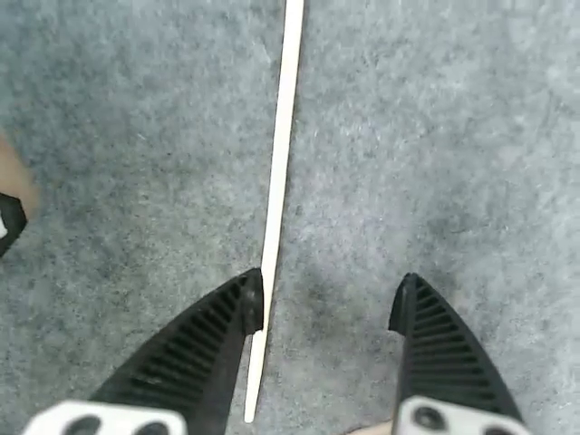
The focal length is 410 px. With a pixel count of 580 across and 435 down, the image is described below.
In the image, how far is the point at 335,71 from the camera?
6.44 inches

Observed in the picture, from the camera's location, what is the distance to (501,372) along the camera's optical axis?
207mm

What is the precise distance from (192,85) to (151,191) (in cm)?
4.5

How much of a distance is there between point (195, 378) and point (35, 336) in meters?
0.128

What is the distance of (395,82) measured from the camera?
0.550ft

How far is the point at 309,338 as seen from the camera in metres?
0.191

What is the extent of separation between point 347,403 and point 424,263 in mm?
79

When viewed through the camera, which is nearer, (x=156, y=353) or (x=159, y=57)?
(x=156, y=353)

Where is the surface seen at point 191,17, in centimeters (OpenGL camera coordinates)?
(-3.5, 7.4, -15.5)

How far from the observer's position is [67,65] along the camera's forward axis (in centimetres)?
15.5

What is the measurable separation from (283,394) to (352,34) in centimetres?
16.2

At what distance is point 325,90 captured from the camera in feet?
0.541

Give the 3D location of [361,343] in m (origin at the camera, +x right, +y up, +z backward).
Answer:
(0.035, -0.060, -0.195)

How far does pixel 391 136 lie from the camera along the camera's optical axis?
17.2 cm

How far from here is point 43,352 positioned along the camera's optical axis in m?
0.181

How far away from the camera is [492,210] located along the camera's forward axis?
18.6cm

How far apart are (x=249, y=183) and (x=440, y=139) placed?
83 millimetres

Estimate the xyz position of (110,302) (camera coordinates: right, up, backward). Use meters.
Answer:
(-0.076, -0.037, -0.178)

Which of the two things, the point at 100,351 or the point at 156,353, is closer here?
the point at 156,353

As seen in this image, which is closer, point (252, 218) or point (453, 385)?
point (453, 385)

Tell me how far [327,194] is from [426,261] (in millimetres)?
57
